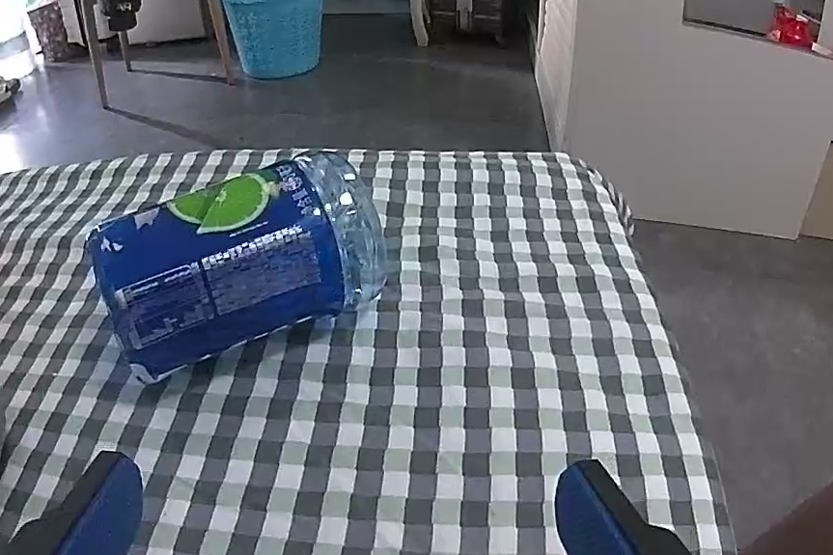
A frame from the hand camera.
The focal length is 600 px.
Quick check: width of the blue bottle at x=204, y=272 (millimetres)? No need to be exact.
61 mm

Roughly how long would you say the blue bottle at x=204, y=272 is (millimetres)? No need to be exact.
107 mm

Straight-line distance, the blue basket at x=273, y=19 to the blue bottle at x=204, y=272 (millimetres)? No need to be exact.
1810 mm

